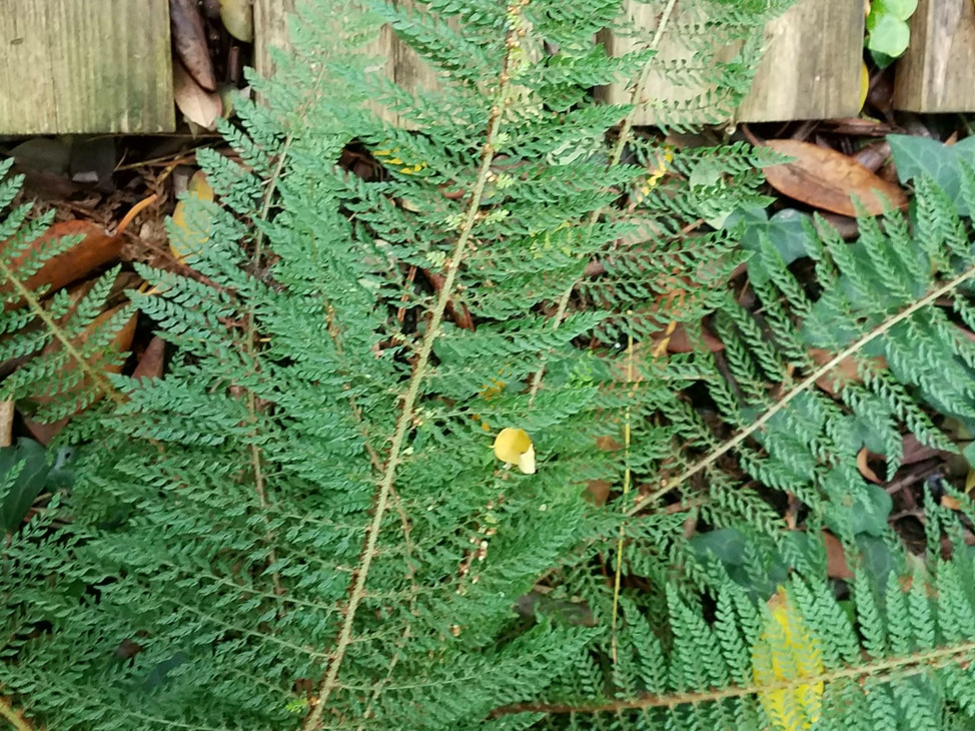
[INFO] farther one between the reddish brown leaf at column 830, row 180 and the spot at pixel column 334, row 260: reddish brown leaf at column 830, row 180
[INFO] camera range to the spot at pixel column 778, row 198 (mm): 627
[INFO] distance camera to the small green seedling (mm): 612
[INFO] dist the small green seedling at column 891, row 20 to the reddish brown leaf at column 830, row 180 (mm): 92
[INFO] distance from camera to the spot at pixel column 911, row 153 (mm): 614
[INFO] the spot at pixel column 808, row 44 distance from viewpoint (mm): 599
